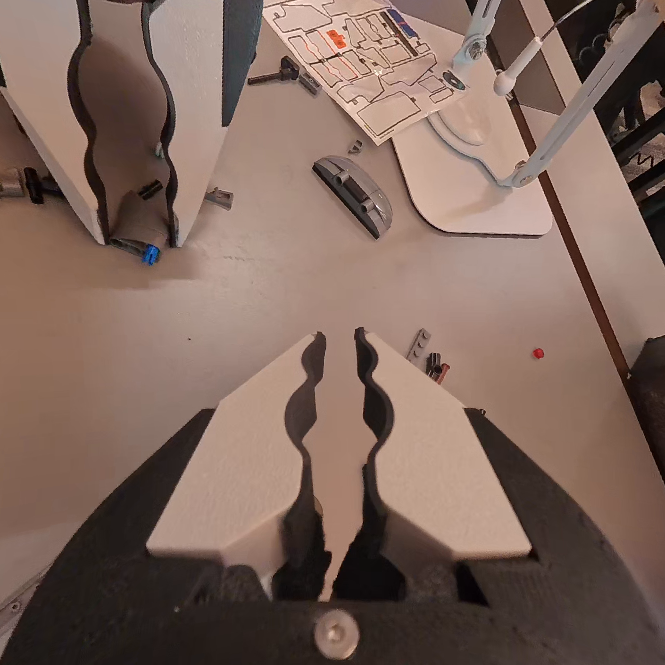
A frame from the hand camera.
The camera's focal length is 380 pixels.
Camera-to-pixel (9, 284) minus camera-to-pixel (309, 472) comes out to 96 mm.
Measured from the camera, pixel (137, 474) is 75 mm away.
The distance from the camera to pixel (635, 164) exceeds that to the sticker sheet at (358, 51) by 1502 mm.
